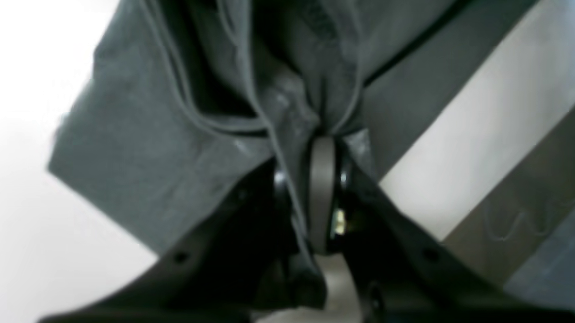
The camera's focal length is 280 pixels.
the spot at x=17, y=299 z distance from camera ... 17 centimeters
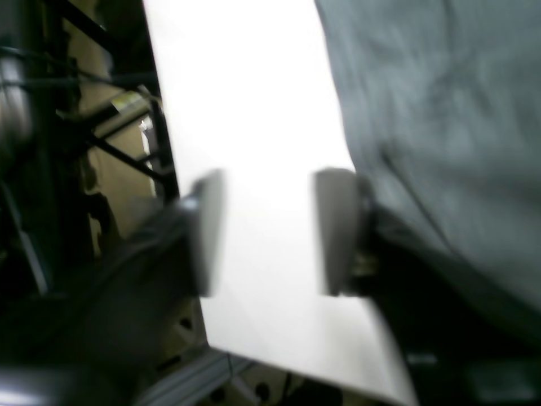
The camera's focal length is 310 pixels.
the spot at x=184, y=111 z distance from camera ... 31 centimeters
